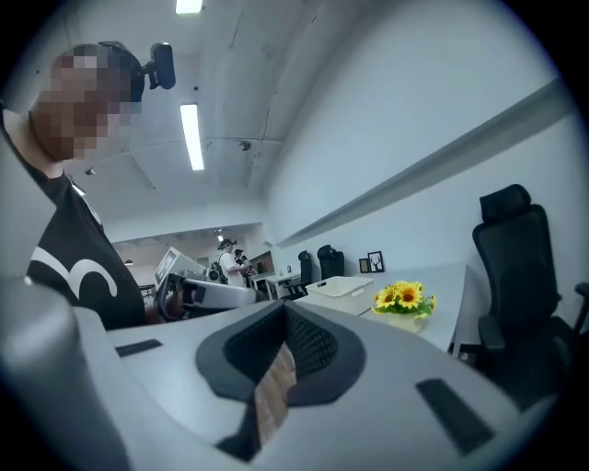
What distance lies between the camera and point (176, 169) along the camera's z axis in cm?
224.7

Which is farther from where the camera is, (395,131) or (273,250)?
(273,250)

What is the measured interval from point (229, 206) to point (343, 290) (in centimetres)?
310.1

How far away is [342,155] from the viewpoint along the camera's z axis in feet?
3.80

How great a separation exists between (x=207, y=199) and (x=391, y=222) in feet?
11.32

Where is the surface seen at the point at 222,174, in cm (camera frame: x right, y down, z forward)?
(-146.8, -132.7, 276.9)

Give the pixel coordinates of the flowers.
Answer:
(403, 299)

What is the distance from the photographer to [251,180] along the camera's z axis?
3.20m

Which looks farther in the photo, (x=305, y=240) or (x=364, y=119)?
(x=305, y=240)

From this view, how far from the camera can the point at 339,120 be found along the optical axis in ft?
3.54

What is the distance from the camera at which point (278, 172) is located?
255.2 cm

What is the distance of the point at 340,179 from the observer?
125.8 cm

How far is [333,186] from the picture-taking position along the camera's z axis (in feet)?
4.44

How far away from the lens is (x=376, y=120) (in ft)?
2.53

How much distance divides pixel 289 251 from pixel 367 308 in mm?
2440

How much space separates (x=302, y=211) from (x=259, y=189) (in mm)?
2036

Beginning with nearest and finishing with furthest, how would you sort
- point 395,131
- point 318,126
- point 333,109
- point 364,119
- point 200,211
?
point 395,131 → point 364,119 → point 333,109 → point 318,126 → point 200,211

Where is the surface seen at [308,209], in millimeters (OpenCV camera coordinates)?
(270, -334, 1832)
